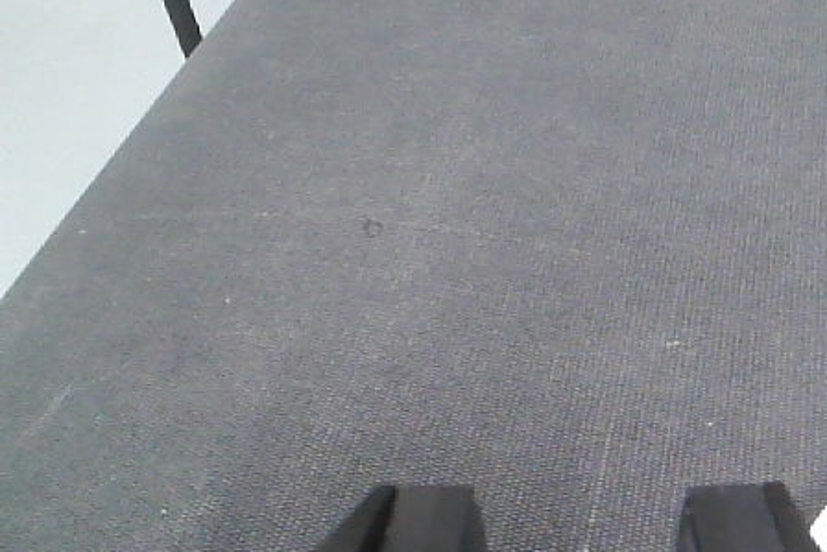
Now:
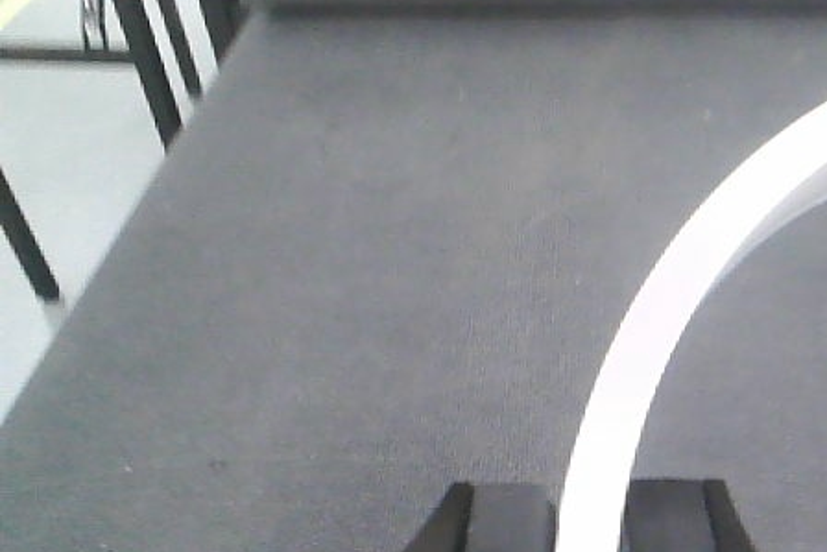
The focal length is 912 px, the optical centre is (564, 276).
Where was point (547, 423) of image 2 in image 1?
[795, 241]
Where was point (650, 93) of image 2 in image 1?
out of view
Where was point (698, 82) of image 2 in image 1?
out of view
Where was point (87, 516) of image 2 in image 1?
[212, 262]
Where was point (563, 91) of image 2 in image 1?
out of view
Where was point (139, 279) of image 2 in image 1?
out of view
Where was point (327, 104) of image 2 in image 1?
out of view
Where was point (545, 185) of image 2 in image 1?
out of view
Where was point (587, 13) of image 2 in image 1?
out of view
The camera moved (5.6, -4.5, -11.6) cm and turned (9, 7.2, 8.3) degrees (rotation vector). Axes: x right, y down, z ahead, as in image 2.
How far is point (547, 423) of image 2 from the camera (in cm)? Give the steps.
Match in image 1: (795, 241)
Lens distortion: small
Corrected for the turn = (795, 241) rotated by (-9, -7.2, -8.3) degrees = (680, 359)
Disparity in x = 680 - 547 = 133 px
Pixels from centre = 680 - 564 = 116 px
Depth = (focal length * move right - pixels from centre * move ahead) / disparity = (912 * 5.6 - 116 * (-11.6)) / 133 = (5107.2 - (-1345.6)) / 133 = 6452.8 / 133 = 48.5 cm
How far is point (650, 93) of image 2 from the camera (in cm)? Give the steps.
Match in image 1: out of view, so can't triangulate
Estimated depth ≈ 75.4 cm
